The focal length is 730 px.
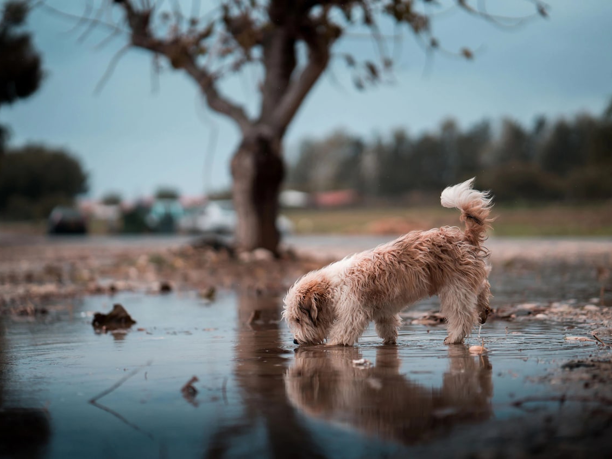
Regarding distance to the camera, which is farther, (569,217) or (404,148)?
(404,148)

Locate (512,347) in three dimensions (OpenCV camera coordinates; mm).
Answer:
(1669, 957, 5905)

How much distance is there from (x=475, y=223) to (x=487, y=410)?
2.81 m

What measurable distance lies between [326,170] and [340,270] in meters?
73.1

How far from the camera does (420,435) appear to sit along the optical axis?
353 cm

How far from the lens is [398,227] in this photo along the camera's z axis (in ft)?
121

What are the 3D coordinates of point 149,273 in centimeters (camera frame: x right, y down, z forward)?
(-337, 94, 1572)

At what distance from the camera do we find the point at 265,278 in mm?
14077

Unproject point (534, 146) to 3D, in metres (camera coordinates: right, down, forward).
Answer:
(17.66, -6.38, 56.39)

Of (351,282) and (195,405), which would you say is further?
(351,282)

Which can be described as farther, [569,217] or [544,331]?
[569,217]

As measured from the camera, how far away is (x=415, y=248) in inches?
253

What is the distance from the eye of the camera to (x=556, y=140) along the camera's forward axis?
54449mm

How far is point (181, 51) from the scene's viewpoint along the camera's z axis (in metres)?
16.7

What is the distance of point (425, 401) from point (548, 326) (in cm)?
337

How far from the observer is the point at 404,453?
3.29m

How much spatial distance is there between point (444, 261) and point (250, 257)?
10702 mm

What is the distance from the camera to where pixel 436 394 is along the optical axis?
4.35 metres

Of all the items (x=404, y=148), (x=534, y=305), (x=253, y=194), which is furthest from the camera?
(x=404, y=148)

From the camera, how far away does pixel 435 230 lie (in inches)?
261

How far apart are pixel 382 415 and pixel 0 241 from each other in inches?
1454

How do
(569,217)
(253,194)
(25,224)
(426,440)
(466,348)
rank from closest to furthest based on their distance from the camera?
(426,440) < (466,348) < (253,194) < (569,217) < (25,224)

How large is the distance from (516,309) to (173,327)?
392cm
